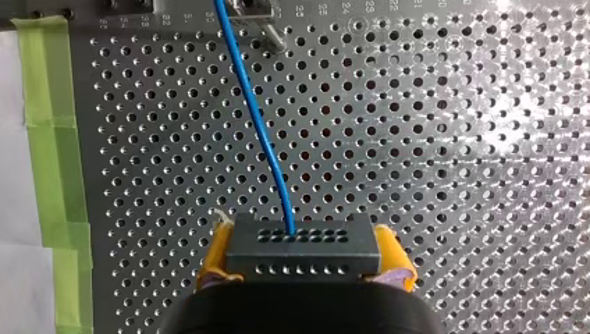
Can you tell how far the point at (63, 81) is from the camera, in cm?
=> 39.3 centimetres.
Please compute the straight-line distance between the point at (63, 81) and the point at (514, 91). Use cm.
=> 40.4 centimetres.
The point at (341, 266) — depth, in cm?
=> 11.1 centimetres.
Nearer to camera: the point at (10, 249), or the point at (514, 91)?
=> The point at (514, 91).
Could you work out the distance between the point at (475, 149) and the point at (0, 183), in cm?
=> 45.0 centimetres.
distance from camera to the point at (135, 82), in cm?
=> 38.7 centimetres.
